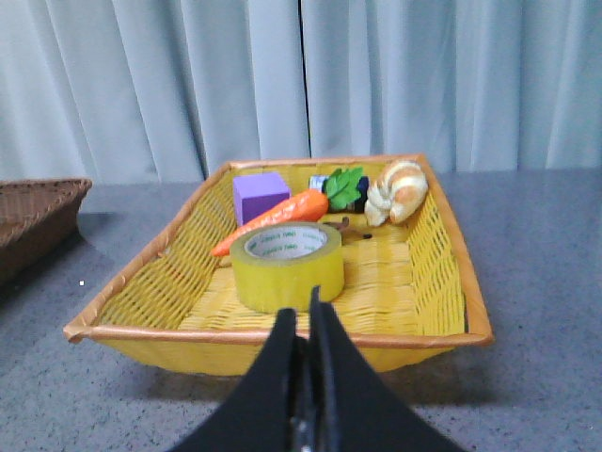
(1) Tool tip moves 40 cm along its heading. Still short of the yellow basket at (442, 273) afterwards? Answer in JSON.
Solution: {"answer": false}
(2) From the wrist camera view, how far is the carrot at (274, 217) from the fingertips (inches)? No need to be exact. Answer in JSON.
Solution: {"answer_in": 16}
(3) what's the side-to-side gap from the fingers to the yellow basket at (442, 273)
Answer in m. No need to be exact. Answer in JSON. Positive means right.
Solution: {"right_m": 0.12}
